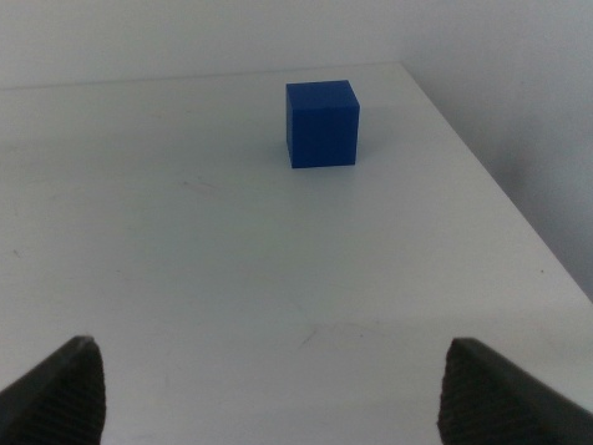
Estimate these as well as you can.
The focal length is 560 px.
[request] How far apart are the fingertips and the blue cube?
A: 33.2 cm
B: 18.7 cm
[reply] A
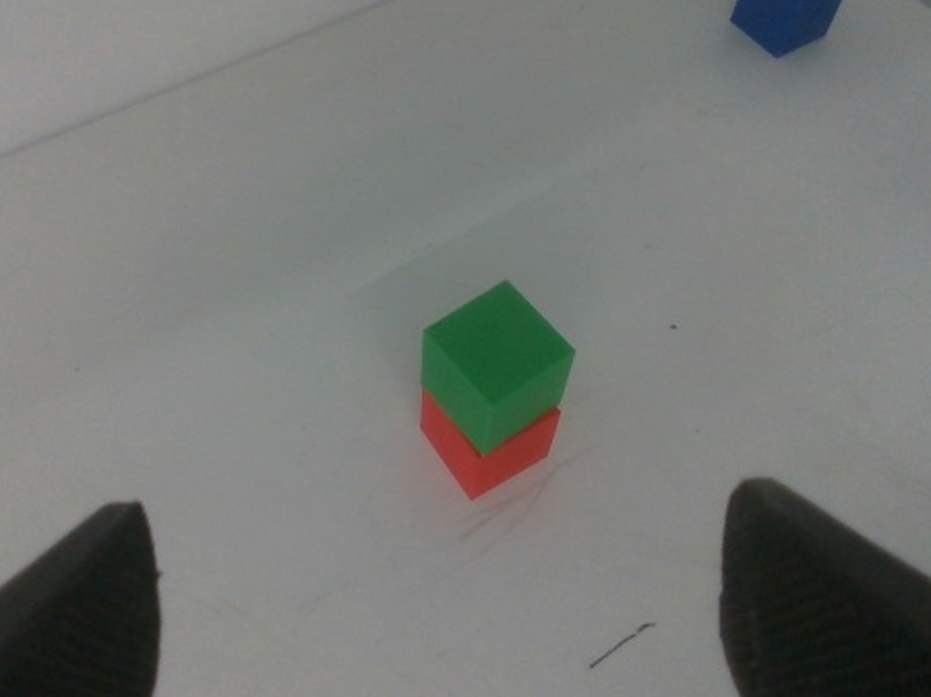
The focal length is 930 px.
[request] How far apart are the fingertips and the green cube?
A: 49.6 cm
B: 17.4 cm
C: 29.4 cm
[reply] C
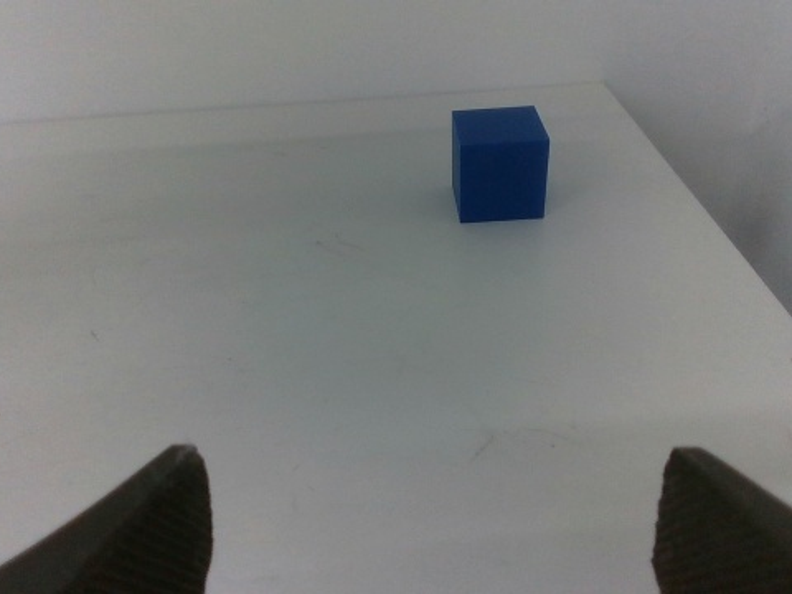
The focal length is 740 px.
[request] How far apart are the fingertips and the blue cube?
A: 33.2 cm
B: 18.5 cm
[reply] A
